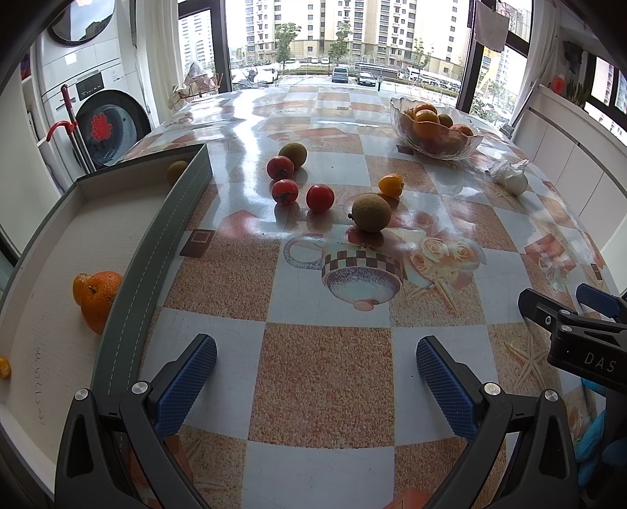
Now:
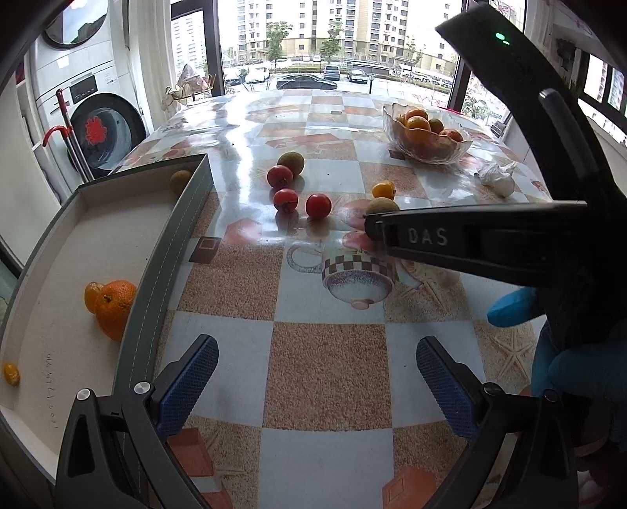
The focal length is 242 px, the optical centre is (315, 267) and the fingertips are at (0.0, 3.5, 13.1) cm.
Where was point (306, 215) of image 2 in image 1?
[306, 208]
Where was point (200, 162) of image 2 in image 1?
[197, 152]
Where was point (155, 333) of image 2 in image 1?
[141, 329]
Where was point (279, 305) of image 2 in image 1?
[272, 304]
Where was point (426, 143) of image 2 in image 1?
[435, 138]
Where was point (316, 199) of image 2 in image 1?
[317, 190]
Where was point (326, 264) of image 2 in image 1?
[327, 259]
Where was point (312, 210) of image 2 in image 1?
[313, 202]
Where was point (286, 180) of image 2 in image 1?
[287, 171]
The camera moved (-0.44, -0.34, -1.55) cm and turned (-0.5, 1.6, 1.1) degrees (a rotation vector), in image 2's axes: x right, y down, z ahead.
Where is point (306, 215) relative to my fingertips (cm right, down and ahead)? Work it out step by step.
Same point in image 1: (306, 208)
Lens distortion: small
Corrected for the turn = (306, 208) rotated by (0.5, -1.6, -1.1) degrees = (298, 206)
Shift in y = 206 - 215 = -9 px, too small to triangulate
Depth by eye ≈ 19.3 cm
Right of the camera = (x - centre x) × depth / focal length = (306 - 315) × 19.3 / 242 = -0.7 cm
Down from the camera = (y - centre y) × depth / focal length = (215 - 267) × 19.3 / 242 = -4.1 cm
From the fingertips = (right, down, depth) - fingertips = (-0.7, -4.1, 19.3) - (0.0, 3.5, 13.1) = (-0.7, -7.6, 6.2) cm
Between the fingers? no
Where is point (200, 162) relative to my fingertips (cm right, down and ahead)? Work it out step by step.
Same point in image 1: (197, 152)
Lens distortion: too large to triangulate
Depth by eye ≈ 19.8 cm
Right of the camera ≈ -11.2 cm
Down from the camera ≈ -10.2 cm
From the fingertips = (right, down, depth) - fingertips = (-11.2, -10.2, 19.8) - (0.0, 3.5, 13.1) = (-11.2, -13.7, 6.7) cm
Between the fingers? no
